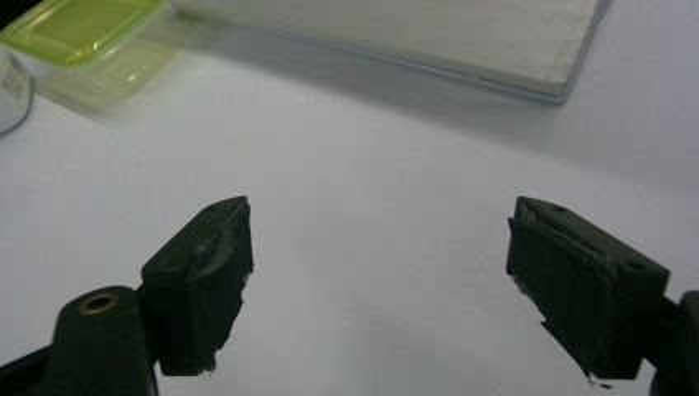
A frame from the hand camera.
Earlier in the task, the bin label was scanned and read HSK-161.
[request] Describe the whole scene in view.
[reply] A gripper with two dark, worn jaws is over a plain white surface, with nothing between the jaws. At the top left are a clear container with a yellow-green lid and part of a white object at the edge. A flat, pale grey panel-like object with a thin rim lies along the top.
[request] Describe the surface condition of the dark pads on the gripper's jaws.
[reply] Worn, with ragged, peeling edges
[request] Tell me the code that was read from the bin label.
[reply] The bin label read HSK-161.
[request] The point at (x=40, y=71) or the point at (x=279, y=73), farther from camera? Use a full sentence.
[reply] Of the two, the point at (x=40, y=71) and the point at (x=279, y=73), the farther is the point at (x=40, y=71).
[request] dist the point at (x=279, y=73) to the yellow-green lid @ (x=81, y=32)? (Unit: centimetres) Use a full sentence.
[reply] As the crow flies, the point at (x=279, y=73) to the yellow-green lid @ (x=81, y=32) is 16.8 centimeters.
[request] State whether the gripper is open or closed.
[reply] Open
